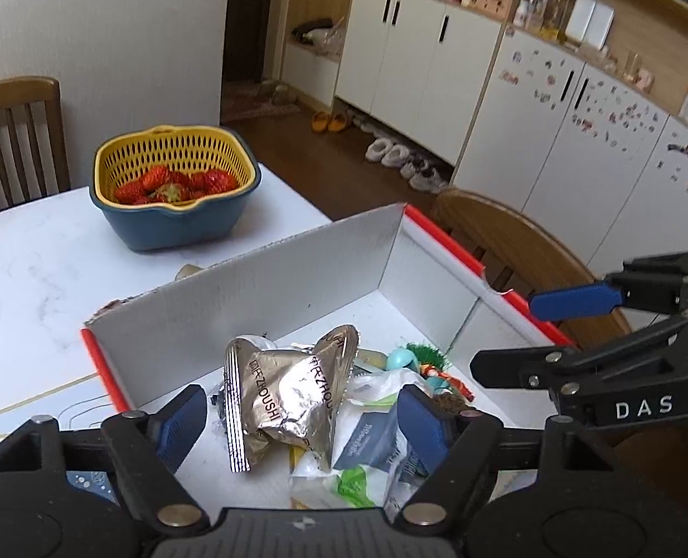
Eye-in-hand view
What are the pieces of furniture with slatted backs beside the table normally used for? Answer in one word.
Sitting
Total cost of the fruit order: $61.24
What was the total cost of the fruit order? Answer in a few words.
It was $61.24.
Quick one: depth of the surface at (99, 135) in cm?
103.1
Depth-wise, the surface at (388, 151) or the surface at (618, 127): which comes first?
surface at (618, 127)
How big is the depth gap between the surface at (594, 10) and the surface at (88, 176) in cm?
31.4
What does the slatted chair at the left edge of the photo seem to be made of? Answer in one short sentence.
The chair seems to be made of wood.
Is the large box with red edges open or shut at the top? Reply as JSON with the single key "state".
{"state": "open"}
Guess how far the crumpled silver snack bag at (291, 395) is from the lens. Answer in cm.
24.2
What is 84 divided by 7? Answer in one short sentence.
84 divided by 7 is 12.
